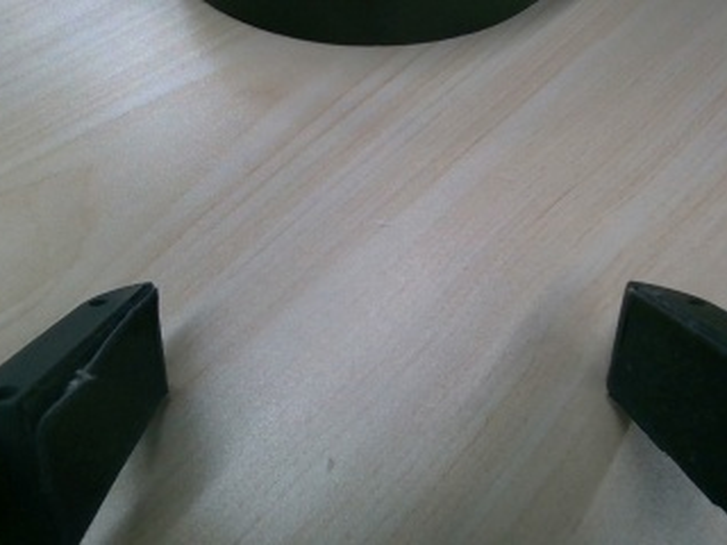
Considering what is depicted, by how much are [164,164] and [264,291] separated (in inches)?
1.81

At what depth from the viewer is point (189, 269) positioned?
11.3cm

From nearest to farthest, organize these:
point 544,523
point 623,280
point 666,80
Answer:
point 544,523
point 623,280
point 666,80

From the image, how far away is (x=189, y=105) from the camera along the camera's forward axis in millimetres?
135

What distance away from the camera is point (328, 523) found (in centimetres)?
9.2

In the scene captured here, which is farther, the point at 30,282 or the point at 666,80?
the point at 666,80

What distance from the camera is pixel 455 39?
15.2 centimetres

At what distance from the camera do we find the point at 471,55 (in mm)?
149

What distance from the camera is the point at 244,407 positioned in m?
0.100

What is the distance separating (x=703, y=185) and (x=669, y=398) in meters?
0.079

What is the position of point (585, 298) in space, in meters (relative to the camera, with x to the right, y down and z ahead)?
(0.051, 0.006, 0.115)

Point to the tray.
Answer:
[366,17]

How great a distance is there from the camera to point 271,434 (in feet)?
0.323

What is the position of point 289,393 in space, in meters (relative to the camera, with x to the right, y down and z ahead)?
(-0.016, 0.025, 0.102)

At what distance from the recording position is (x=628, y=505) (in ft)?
0.317

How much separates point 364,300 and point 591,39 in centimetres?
11.3

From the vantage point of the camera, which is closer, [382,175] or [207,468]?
[207,468]

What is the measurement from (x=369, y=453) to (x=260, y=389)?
0.026m
